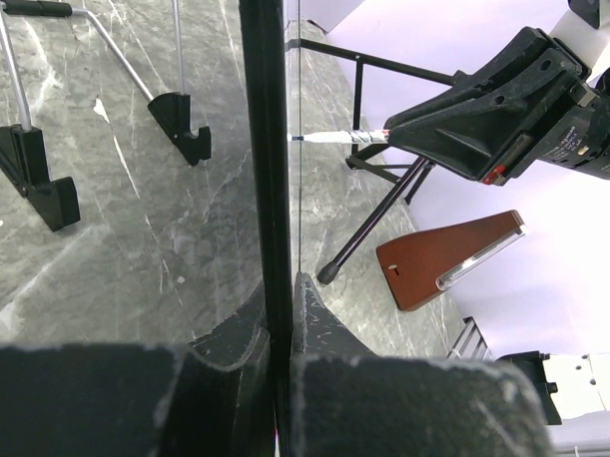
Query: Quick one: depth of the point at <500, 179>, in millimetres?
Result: About 304 millimetres.
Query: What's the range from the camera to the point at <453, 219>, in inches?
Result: About 31.8 inches.
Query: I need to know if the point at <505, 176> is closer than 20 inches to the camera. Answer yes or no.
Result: Yes.
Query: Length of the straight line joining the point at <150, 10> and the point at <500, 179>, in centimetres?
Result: About 41.2 centimetres.
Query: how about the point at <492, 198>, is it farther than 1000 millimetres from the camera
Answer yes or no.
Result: No.
